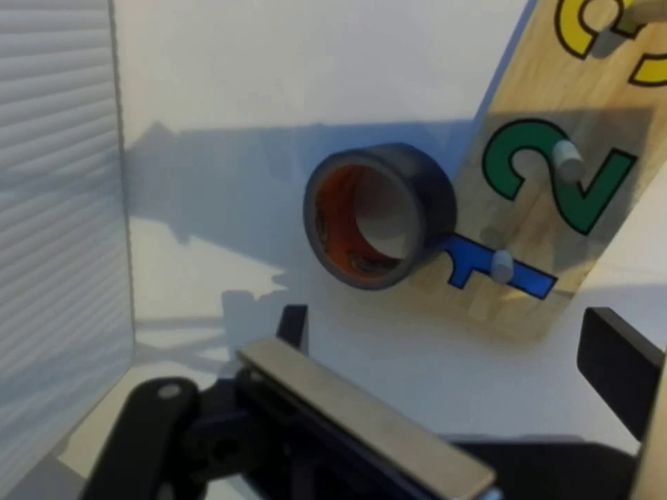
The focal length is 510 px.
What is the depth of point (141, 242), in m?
0.230
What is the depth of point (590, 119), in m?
0.151
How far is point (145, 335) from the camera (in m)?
0.253
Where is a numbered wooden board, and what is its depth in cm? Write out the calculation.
Location: (608, 82)
Edges: (500, 82), (649, 182)
Size in the image = √((649 − 500)² + (182 − 82)²) = 179 px
Real size ≈ 5.4 cm
Depth = focal length × real size / size in the image = 510 × 5.4 / 179 = 15.4 cm
